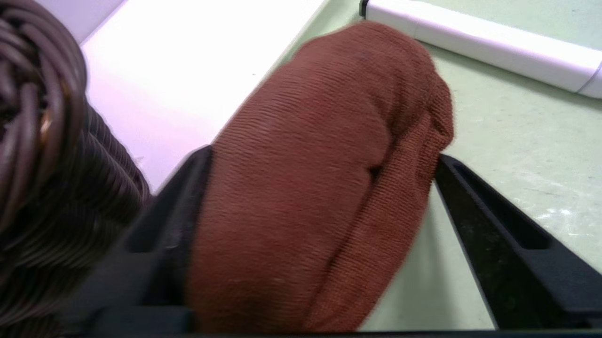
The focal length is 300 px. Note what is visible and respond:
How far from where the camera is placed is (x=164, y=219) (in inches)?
3.34

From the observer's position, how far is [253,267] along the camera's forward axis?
84 millimetres

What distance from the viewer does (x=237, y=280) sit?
0.08 meters

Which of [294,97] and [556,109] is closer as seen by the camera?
[294,97]

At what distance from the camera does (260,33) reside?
200mm

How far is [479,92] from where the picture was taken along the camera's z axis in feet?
0.50

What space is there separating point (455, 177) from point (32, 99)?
119mm

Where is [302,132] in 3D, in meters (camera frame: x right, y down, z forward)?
(0.001, -0.012, 0.094)

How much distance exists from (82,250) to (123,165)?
0.127 ft

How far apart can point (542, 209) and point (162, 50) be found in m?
0.24

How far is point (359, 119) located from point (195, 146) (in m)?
0.11

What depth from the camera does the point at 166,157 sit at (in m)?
0.18

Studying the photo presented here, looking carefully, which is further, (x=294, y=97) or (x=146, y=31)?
(x=146, y=31)

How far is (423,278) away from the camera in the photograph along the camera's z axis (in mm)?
124

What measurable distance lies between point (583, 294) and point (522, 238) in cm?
1.9

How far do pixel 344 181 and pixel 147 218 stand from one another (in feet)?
0.19

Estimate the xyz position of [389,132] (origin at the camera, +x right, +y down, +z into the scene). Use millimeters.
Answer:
(32, -14, 108)

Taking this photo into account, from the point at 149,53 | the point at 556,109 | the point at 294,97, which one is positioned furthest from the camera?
the point at 149,53

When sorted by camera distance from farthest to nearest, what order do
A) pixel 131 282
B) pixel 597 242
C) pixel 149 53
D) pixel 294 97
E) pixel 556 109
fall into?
pixel 149 53 > pixel 556 109 > pixel 597 242 > pixel 294 97 > pixel 131 282

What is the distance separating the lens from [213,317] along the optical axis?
0.08 m

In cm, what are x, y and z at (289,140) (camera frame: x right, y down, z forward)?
(-0.3, -1.0, 9.4)

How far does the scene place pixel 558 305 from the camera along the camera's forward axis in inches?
2.47
